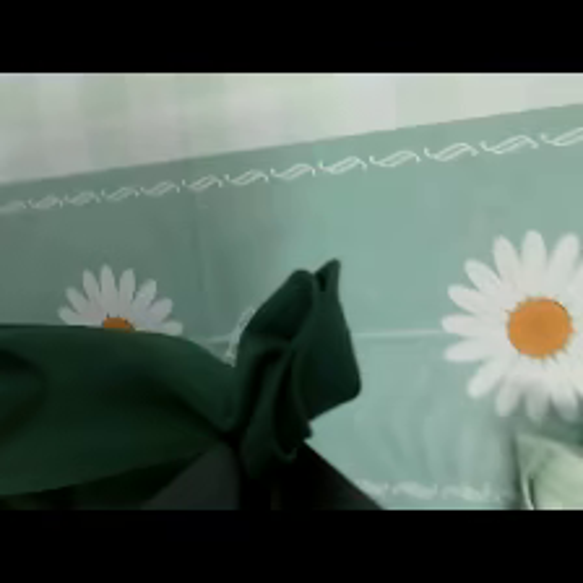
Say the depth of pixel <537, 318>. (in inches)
Its depth is about 15.5 inches.
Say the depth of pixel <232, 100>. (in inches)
Its depth is about 17.2 inches.
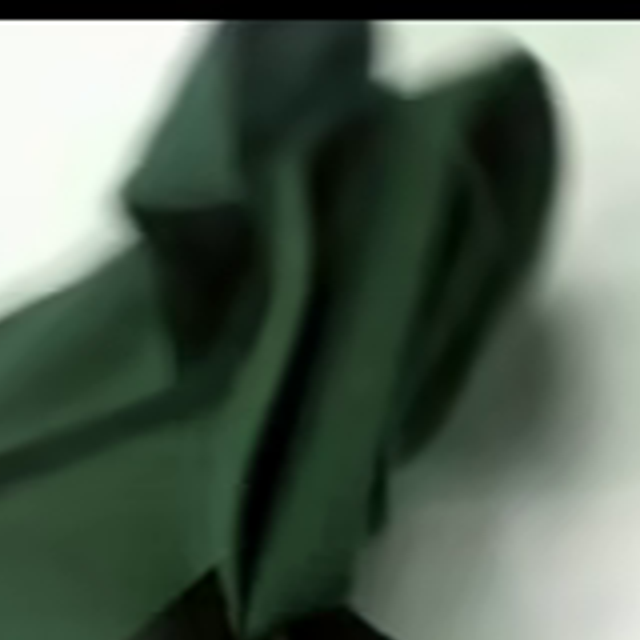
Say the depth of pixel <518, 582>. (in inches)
Its depth is about 7.7 inches.
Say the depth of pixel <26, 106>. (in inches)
Its depth is about 11.5 inches.
